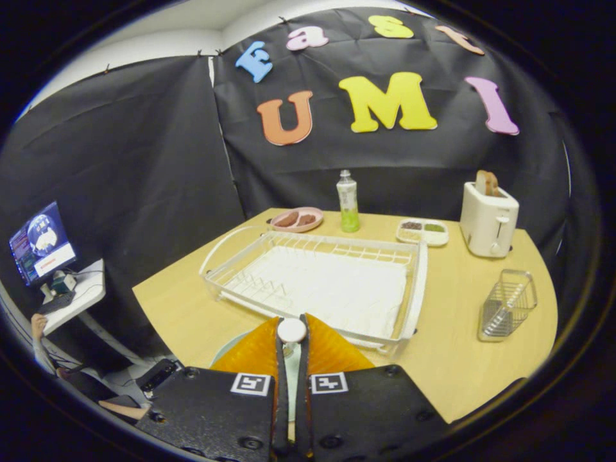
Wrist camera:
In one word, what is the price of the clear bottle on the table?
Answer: Unknown
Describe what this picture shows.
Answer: A gripper reaches toward a wooden table holding a white rack, a bottle, dishes of food, a toaster and a wire basket, with colourful letters on a black curtain behind.
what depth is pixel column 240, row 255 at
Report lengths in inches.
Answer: about 18.4 in
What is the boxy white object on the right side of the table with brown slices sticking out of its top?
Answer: It is a toaster with bread in it.
